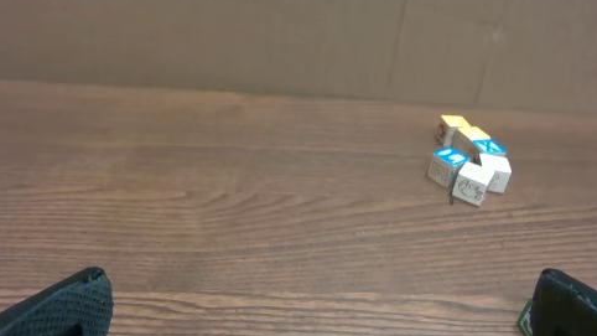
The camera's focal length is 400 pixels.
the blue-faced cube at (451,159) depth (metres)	0.429
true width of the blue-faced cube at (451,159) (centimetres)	3.1
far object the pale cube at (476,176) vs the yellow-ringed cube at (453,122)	yellow-ringed cube
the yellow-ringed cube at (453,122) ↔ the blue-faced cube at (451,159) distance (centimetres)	9.6
